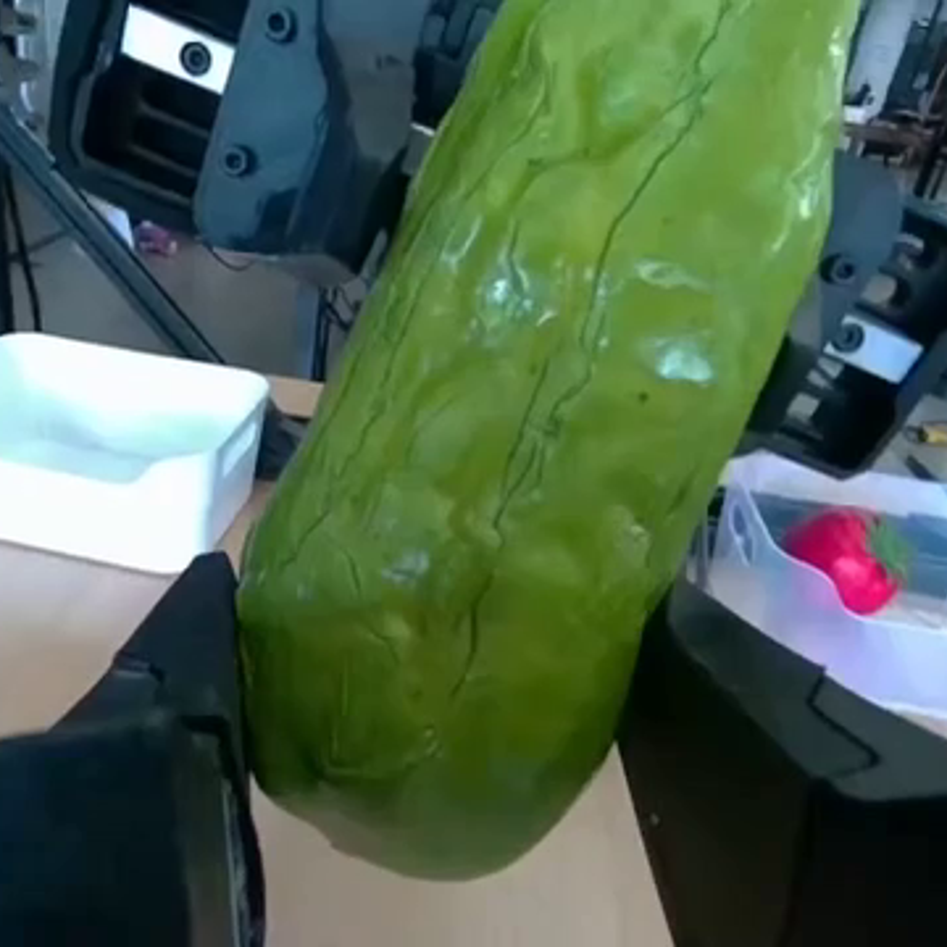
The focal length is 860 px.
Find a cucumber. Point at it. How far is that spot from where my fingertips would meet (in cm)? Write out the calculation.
Where the fingertips would meet: at (462, 617), depth ≈ 10.9 cm
Cucumber: at (466, 548), depth ≈ 8.5 cm
Ahead = object depth − fingertip depth = 8.5 − 10.9 = -2.4 cm
Right of the fingertips ≈ -0.2 cm
Down from the fingertips ≈ -1.1 cm
Total distance = √(ahead² + right² + down²) = √((-2.4)² + (-0.2)² + (-1.1)²) = 2.6 cm
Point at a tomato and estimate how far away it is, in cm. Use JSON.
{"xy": [845, 543], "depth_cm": 49.6}
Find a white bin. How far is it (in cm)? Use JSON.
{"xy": [122, 503], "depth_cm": 48.8}
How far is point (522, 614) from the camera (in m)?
0.085
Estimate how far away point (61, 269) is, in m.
0.644
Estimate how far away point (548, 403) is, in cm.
8.4
